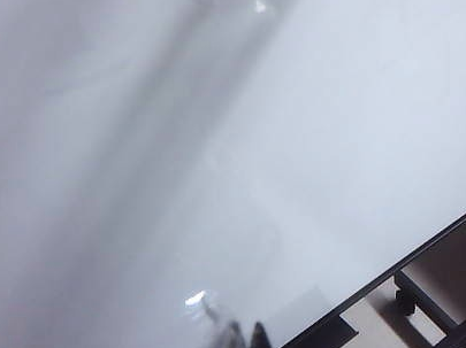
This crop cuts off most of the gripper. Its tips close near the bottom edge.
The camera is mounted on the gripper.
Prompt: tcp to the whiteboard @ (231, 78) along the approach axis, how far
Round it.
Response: About 24 centimetres.

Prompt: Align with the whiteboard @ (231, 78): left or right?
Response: Easy: left.

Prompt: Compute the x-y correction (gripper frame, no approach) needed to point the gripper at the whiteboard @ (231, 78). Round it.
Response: Go 3 centimetres to the left and 5 centimetres down.

